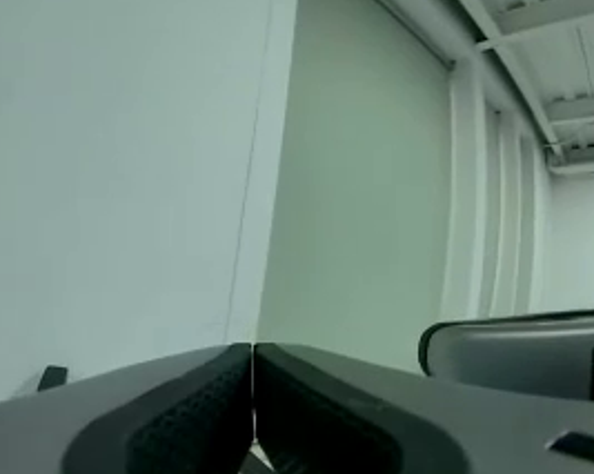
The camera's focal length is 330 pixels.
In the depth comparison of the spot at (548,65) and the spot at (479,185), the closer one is the spot at (479,185).
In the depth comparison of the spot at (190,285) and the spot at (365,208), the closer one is the spot at (190,285).
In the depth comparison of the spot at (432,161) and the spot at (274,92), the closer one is the spot at (274,92).
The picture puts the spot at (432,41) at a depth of 1.90 m.
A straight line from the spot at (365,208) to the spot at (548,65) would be 2.53 m long.
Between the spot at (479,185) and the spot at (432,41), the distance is 0.98 m.
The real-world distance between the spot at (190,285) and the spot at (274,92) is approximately 0.56 m.
